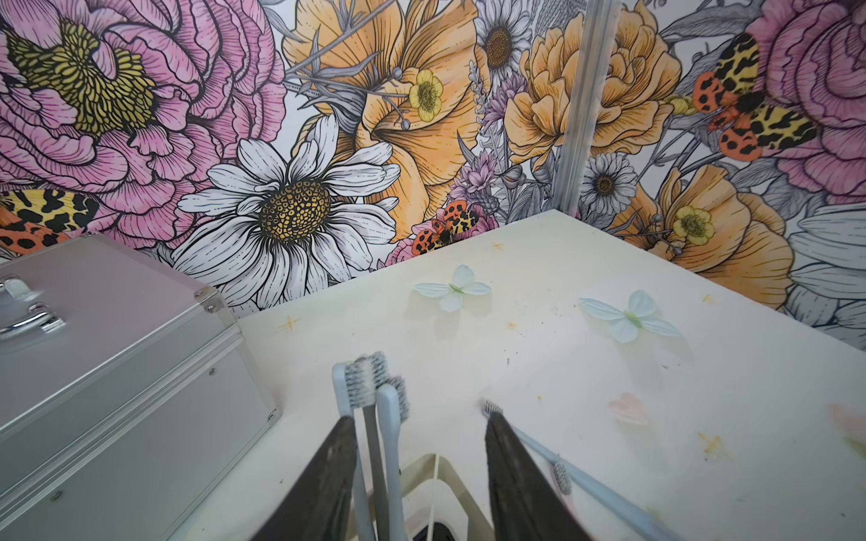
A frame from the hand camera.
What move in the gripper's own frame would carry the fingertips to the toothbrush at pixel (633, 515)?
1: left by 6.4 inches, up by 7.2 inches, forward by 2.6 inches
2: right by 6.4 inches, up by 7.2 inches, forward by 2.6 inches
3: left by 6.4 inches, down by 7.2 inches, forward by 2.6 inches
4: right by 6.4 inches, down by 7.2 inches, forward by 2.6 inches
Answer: 4: right by 6.4 inches, down by 7.2 inches, forward by 2.6 inches
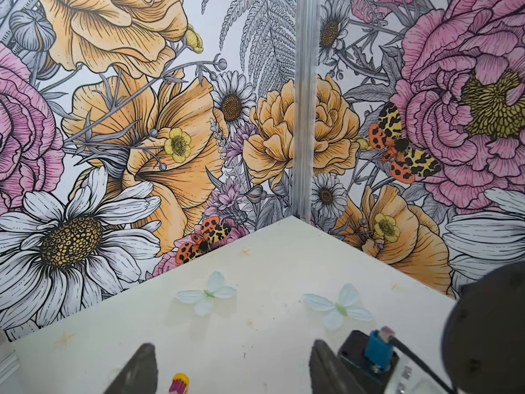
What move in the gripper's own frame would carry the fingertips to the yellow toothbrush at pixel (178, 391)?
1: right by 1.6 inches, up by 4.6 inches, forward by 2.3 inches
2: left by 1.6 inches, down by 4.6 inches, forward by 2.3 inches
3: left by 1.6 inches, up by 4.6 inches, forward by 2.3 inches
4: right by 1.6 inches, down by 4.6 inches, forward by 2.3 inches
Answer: 2: left by 1.6 inches, down by 4.6 inches, forward by 2.3 inches
